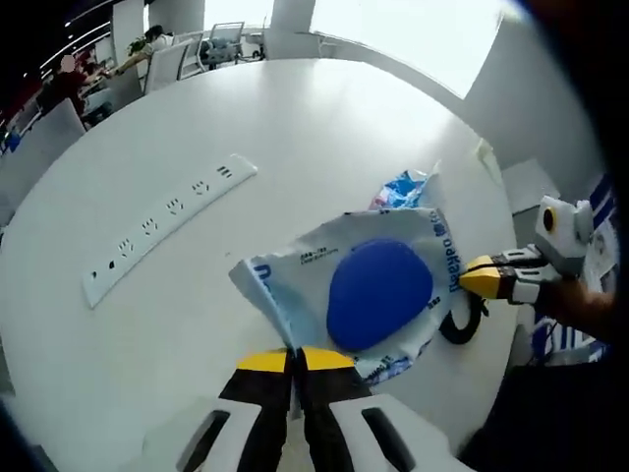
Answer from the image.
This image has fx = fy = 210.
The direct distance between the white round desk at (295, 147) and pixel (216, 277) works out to 22.4 cm.
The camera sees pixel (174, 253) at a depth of 20.4 cm.
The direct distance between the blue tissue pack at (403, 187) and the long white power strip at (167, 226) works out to 33.3 cm.
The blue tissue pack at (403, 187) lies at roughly 28.3 cm from the camera.
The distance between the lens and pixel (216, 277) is 20.0 cm.
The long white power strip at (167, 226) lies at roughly 21.6 cm from the camera.
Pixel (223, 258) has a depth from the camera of 21.0 cm.
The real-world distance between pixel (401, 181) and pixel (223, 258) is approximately 27.5 cm.
